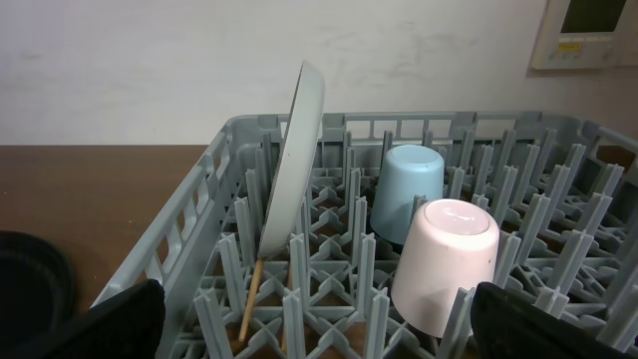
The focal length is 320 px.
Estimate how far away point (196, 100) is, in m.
0.600
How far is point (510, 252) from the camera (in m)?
0.238
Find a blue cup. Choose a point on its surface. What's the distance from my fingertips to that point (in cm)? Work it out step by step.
Where the fingertips would meet: at (315, 297), depth ≈ 9.5 cm
Blue cup: at (413, 170), depth ≈ 29.9 cm
Ahead = object depth - fingertip depth = 29.9 - 9.5 = 20.4 cm
Right of the fingertips ≈ 9.0 cm
Down from the fingertips ≈ -4.3 cm
Distance = √(ahead² + right² + down²) = √(20.4² + 9.0² + (-4.3)²) = 22.7 cm
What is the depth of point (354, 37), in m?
0.538
